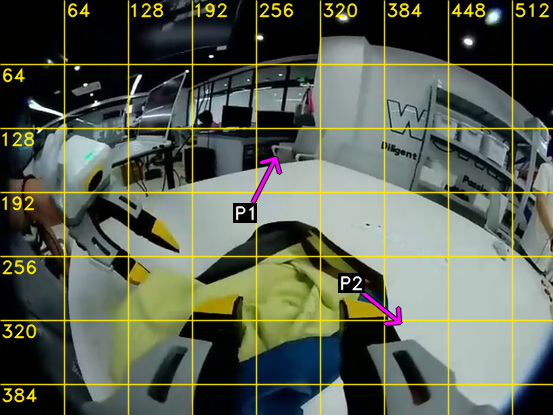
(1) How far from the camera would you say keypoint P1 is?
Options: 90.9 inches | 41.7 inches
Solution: 90.9 inches
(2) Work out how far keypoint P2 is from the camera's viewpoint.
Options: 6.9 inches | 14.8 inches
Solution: 6.9 inches
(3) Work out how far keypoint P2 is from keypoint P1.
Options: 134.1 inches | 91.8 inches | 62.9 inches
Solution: 91.8 inches
